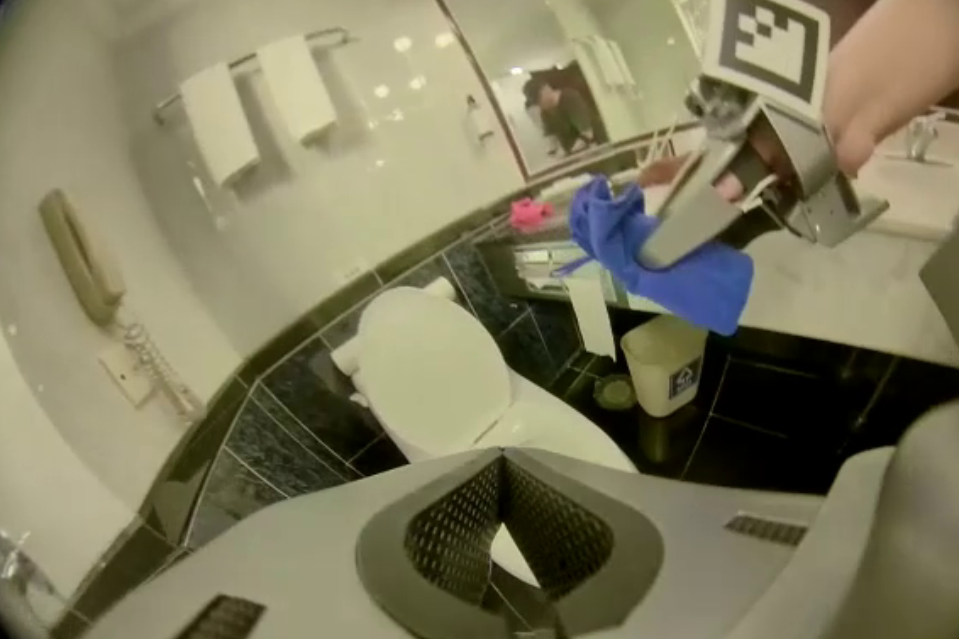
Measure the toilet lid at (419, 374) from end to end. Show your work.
Physical span ≈ 34.4 cm
Edge pixels: (378, 417), (475, 319)
Apparent span = √((475 - 378)² + (417 - 319)²) = 138 px
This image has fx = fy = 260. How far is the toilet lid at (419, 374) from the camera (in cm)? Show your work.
Depth = focal length × physical span / apparent span = 260 × 34.4 / 138 = 64.8 cm
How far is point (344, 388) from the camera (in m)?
0.709
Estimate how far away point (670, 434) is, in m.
0.791
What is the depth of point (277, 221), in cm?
52.8
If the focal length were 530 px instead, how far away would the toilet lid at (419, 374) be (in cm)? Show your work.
Depth = focal length × physical span / apparent span = 530 × 34.4 / 138 = 132.1 cm
